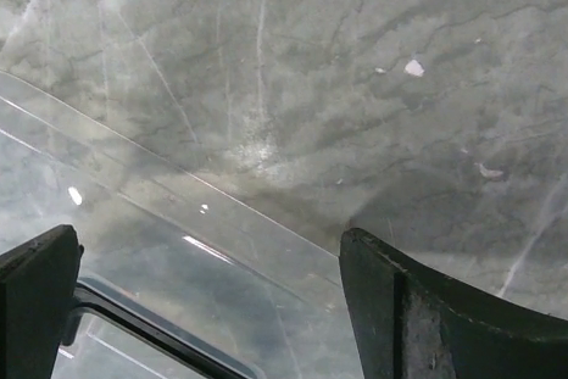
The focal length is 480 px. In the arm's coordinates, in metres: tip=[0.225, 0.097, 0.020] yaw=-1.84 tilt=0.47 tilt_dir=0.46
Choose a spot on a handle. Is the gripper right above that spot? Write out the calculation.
Handle: pixel (98, 299)
Spot straight below the gripper: (229, 209)
Offset right in the image ≈ -0.040 m
Offset up in the image ≈ -0.032 m
Image right, in the arm's axes = (cos(yaw), sin(yaw)) = (cos(-1.84), sin(-1.84)) = (-0.266, -0.964)
Image up, in the arm's axes = (-sin(yaw), cos(yaw)) = (0.964, -0.266)
Move = offset right * image right + offset up * image up = -0.040 * (-0.266, -0.964) + (-0.032) * (0.964, -0.266) = (-0.020, 0.047) m
New position = tip + move = (0.225, 0.097) + (-0.020, 0.047) = (0.205, 0.144) m
Distance to move = sqrt((-0.020)^2 + 0.047^2) = 0.051 m
Lined up (within 0.02 m)? 0.051 >= 0.02, so no
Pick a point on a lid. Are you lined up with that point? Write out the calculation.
Lid: pixel (230, 290)
Spot straight below the gripper: (229, 209)
Offset right in the image ≈ 0.001 m
Offset up in the image ≈ -0.036 m
Image right, in the arm's axes = (cos(yaw), sin(yaw)) = (cos(-1.84), sin(-1.84)) = (-0.266, -0.964)
Image up, in the arm's axes = (-sin(yaw), cos(yaw)) = (0.964, -0.266)
Move = offset right * image right + offset up * image up = 0.001 * (-0.266, -0.964) + (-0.036) * (0.964, -0.266) = (-0.035, 0.009) m
New position = tip + move = (0.225, 0.097) + (-0.035, 0.009) = (0.190, 0.106) m
Distance to move = sqrt((-0.035)^2 + 0.009^2) = 0.036 m
Lined up (within 0.02 m)? 0.036 >= 0.02, so no
